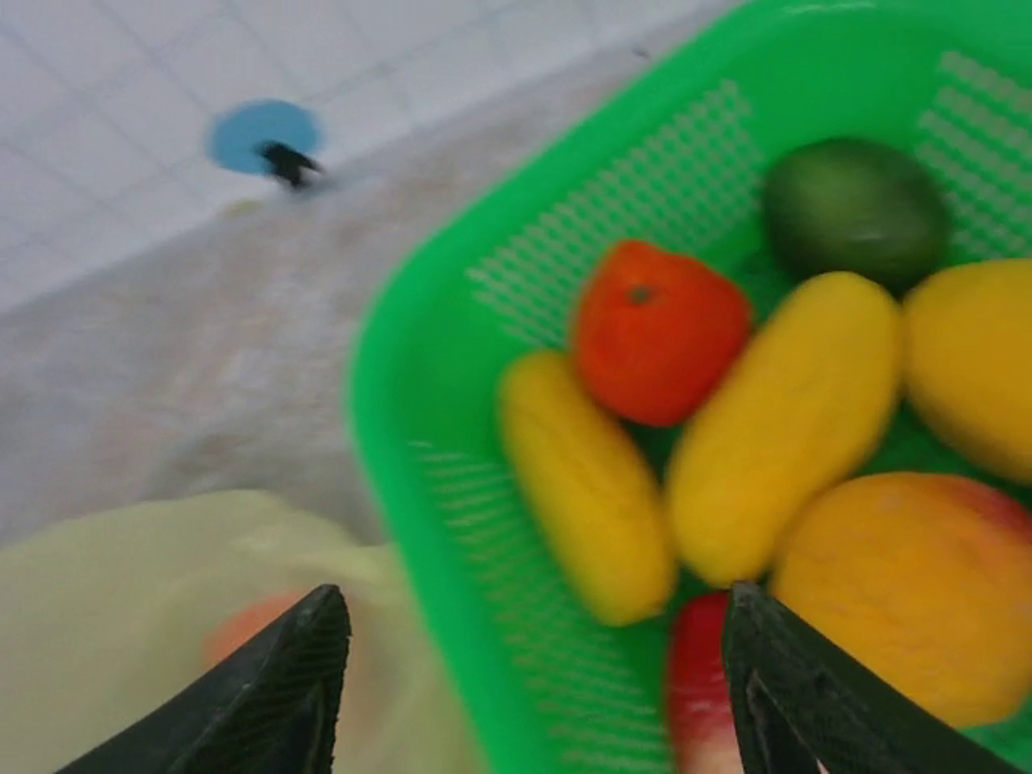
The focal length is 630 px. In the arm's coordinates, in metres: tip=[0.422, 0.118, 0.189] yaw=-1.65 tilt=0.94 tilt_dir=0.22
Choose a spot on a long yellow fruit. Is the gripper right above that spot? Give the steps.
Long yellow fruit: at (587, 484)
Where the gripper would land: (693, 649)
Error right in the picture ≈ -0.031 m
Error up in the picture ≈ 0.058 m
Picture right, in the arm's axes = (cos(yaw), sin(yaw)) = (cos(-1.65), sin(-1.65)) = (-0.079, -0.997)
Picture up, in the arm's axes = (-sin(yaw), cos(yaw)) = (0.997, -0.079)
Move = error right * picture right + error up * picture up = -0.031 * (-0.079, -0.997) + 0.058 * (0.997, -0.079) = (0.060, 0.026) m
Target = tip + move = (0.422, 0.118) + (0.060, 0.026) = (0.482, 0.144) m
Length of the move = sqrt(0.060^2 + 0.026^2) = 0.065 m
Lined up (within 0.02 m)? 0.065 >= 0.02, so no
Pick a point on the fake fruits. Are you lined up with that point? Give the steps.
Fake fruits: at (784, 428)
Where the gripper would land: (693, 649)
Error right in the picture ≈ 0.041 m
Error up in the picture ≈ 0.068 m
Picture right, in the arm's axes = (cos(yaw), sin(yaw)) = (cos(-1.65), sin(-1.65)) = (-0.079, -0.997)
Picture up, in the arm's axes = (-sin(yaw), cos(yaw)) = (0.997, -0.079)
Move = error right * picture right + error up * picture up = 0.041 * (-0.079, -0.997) + 0.068 * (0.997, -0.079) = (0.065, -0.046) m
Target = tip + move = (0.422, 0.118) + (0.065, -0.046) = (0.487, 0.072) m
Length of the move = sqrt(0.065^2 + (-0.046)^2) = 0.080 m
Lined up (within 0.02 m)? 0.080 >= 0.02, so no
